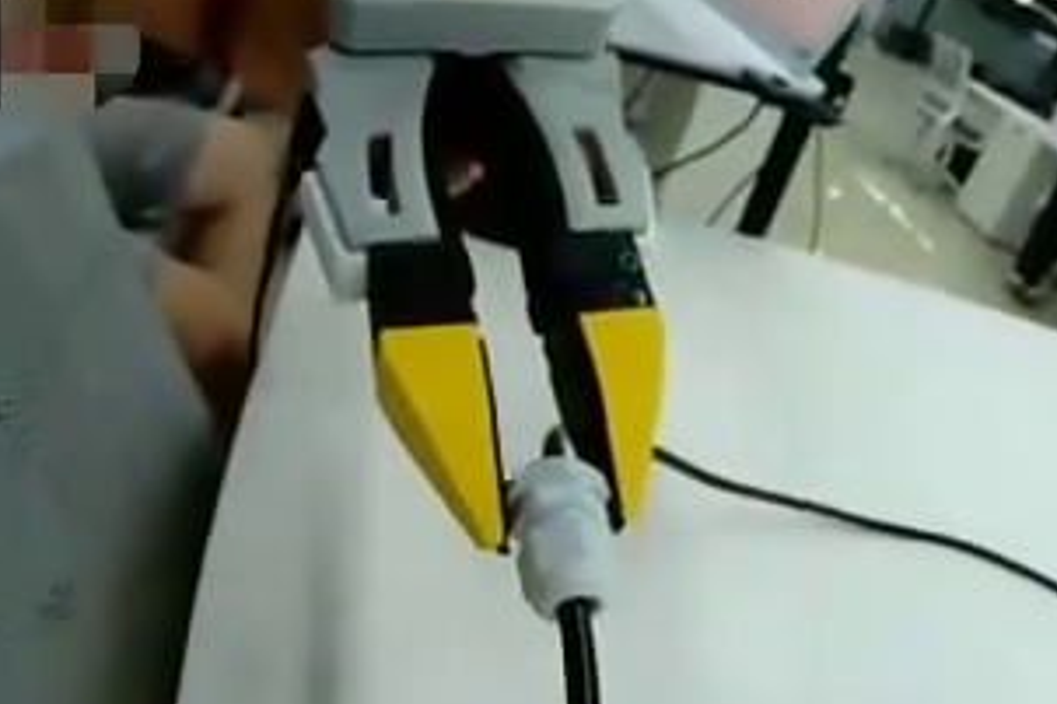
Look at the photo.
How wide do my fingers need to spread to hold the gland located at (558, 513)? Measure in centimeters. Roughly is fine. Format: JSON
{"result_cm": 2}
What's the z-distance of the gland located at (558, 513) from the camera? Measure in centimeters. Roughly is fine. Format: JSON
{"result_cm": 15}
